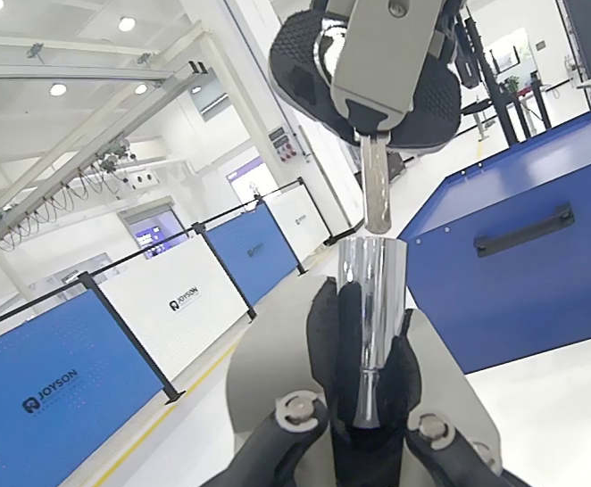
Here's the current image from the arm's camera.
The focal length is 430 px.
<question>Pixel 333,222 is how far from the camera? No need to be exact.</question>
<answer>Pixel 333,222 sits 6.8m from the camera.</answer>
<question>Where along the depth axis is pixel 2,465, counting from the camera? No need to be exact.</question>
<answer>In this image, the depth of pixel 2,465 is roughly 2.5m.</answer>
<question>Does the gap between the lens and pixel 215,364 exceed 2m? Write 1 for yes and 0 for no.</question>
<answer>1</answer>
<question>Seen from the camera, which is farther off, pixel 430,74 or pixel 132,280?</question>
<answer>Comparing pixel 430,74 with pixel 132,280, the object at greater depth is pixel 132,280.</answer>
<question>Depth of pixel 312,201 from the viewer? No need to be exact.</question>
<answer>Pixel 312,201 appears at a camera distance of 6.8m.</answer>
